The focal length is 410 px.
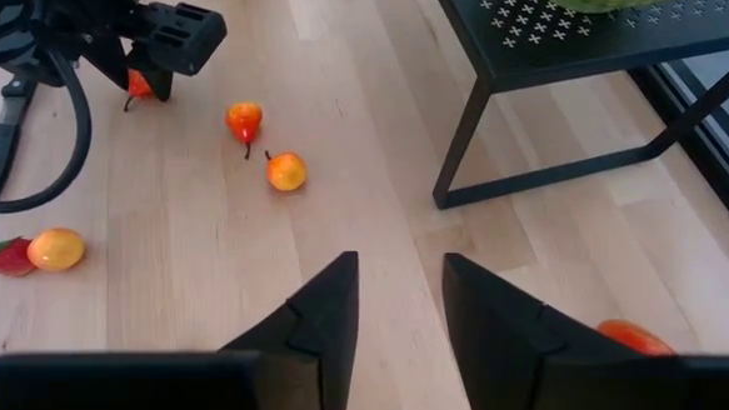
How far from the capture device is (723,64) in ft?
1.259

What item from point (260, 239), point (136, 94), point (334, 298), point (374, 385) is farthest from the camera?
point (136, 94)

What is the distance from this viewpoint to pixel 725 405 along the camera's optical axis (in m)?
0.034

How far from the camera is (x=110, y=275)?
30.3 centimetres

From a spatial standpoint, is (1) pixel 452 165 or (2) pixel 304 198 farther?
(2) pixel 304 198

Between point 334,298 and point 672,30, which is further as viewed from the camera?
point 672,30

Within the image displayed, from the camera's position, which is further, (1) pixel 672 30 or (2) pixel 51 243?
(2) pixel 51 243

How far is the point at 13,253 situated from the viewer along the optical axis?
0.949 ft

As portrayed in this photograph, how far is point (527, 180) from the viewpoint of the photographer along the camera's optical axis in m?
0.362

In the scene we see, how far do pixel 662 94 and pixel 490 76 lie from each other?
30.7 cm

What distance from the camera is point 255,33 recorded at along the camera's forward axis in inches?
16.73

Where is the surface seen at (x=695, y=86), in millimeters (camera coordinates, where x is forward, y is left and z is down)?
(393, -326, -116)

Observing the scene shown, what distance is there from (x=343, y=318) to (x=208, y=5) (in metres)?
0.465

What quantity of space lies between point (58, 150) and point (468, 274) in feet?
1.281

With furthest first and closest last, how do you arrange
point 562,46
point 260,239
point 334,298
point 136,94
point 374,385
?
point 136,94 > point 260,239 > point 374,385 > point 562,46 > point 334,298

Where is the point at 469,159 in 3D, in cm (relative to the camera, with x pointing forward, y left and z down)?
(37.1, -9.6, -4.2)

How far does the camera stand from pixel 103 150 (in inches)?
13.80

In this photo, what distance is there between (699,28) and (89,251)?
43.9 cm

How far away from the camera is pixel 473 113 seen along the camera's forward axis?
243 mm

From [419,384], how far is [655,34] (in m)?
0.265

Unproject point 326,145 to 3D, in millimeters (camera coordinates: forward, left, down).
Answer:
(367, 34, -54)

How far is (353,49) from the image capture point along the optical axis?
42.3 cm

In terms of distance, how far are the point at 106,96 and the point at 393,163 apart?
273 millimetres
